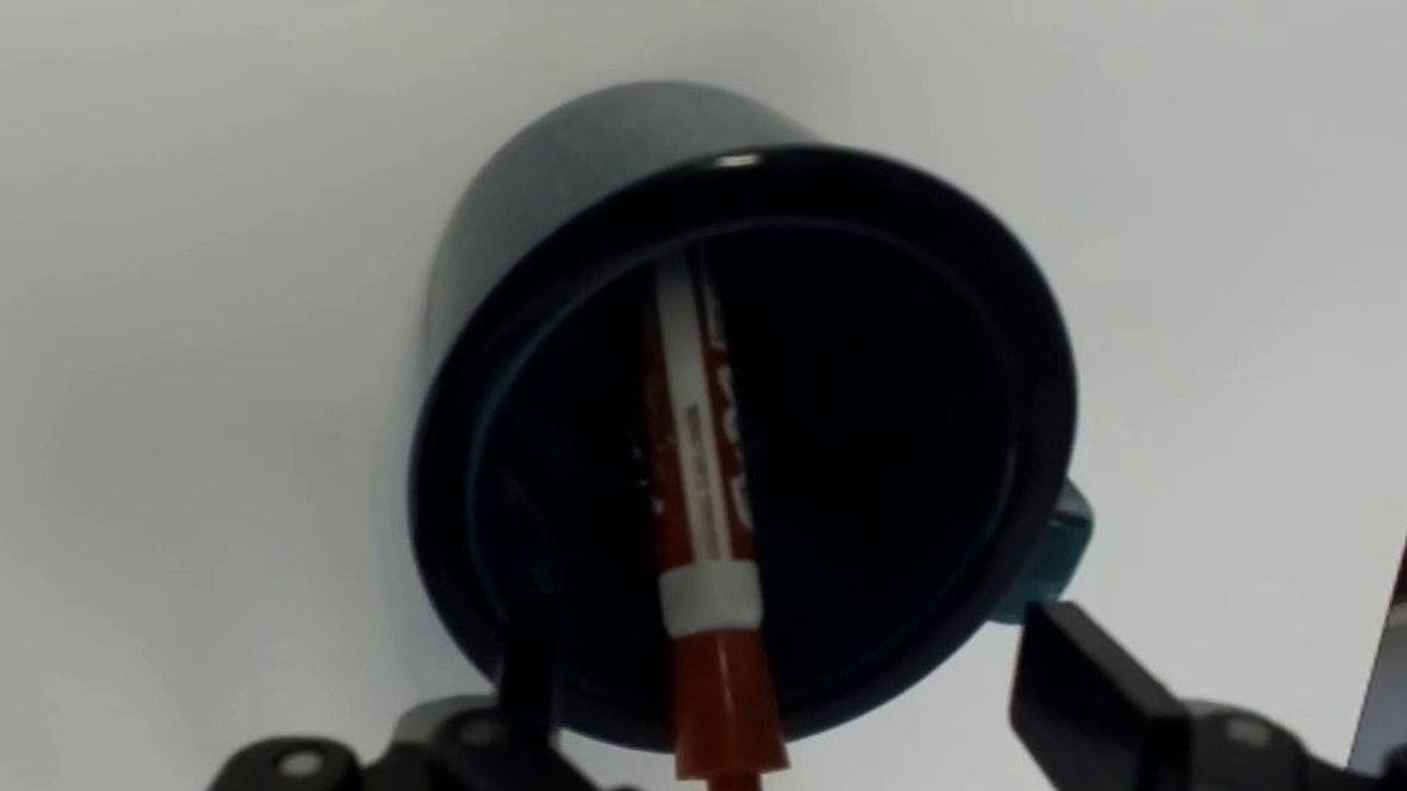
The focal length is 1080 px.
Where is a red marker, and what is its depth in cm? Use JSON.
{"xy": [728, 726], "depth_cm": 17.0}
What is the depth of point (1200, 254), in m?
0.250
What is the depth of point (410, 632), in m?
0.277
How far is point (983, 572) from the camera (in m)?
0.180
